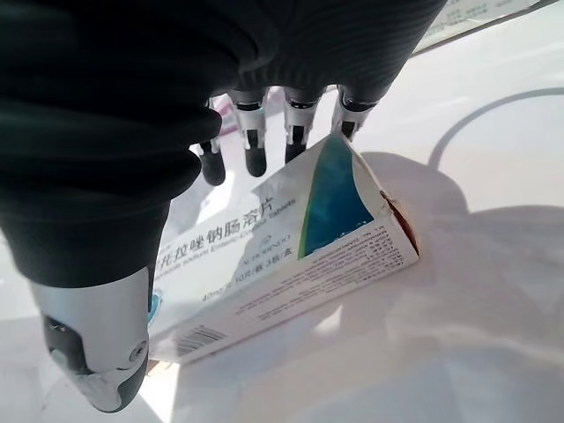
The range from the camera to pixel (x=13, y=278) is 457 mm.
